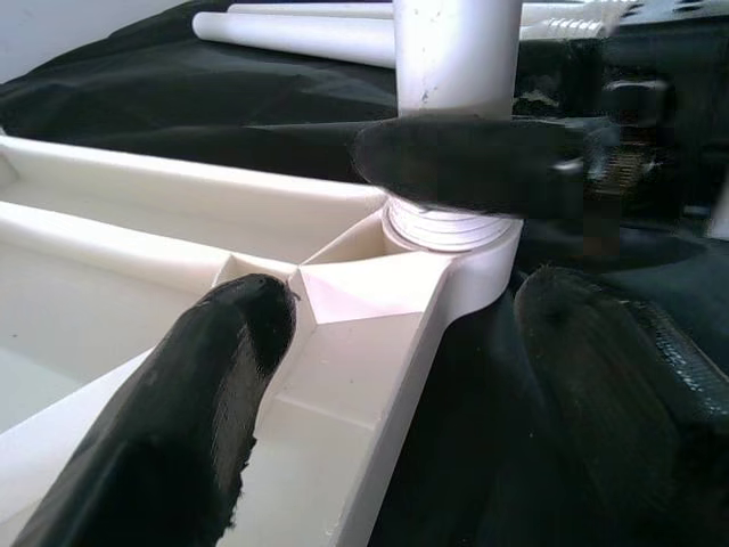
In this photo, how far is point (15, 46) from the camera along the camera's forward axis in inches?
17.80

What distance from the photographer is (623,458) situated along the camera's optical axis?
0.067 metres

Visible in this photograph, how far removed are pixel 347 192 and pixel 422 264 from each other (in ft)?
0.197

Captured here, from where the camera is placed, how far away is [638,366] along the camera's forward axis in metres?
0.063

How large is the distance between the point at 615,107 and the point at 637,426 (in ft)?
0.278

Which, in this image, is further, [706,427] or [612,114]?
[612,114]

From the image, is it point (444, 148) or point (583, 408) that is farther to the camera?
point (444, 148)

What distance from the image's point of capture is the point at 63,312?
0.205m

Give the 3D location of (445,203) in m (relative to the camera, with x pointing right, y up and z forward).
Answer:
(0.022, 0.020, 0.131)

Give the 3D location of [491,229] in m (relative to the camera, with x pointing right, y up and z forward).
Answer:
(0.042, 0.015, 0.156)

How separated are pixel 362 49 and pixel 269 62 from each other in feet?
0.366

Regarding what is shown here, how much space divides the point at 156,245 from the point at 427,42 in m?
0.139

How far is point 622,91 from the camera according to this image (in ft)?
0.369

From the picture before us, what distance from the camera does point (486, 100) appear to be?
0.453 ft

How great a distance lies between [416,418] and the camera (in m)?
0.163

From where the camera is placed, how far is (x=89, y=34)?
0.508 meters

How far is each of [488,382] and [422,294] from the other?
4.2cm

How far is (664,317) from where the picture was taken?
6.9 centimetres

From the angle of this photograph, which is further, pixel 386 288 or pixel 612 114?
pixel 386 288

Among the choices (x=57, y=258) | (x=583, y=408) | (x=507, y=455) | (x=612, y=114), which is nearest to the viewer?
(x=583, y=408)

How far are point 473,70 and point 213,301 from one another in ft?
0.325

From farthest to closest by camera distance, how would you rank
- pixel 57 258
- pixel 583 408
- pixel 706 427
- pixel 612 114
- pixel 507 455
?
pixel 57 258 > pixel 507 455 > pixel 612 114 > pixel 583 408 > pixel 706 427

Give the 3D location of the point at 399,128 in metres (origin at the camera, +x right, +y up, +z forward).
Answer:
(0.009, 0.041, 0.131)
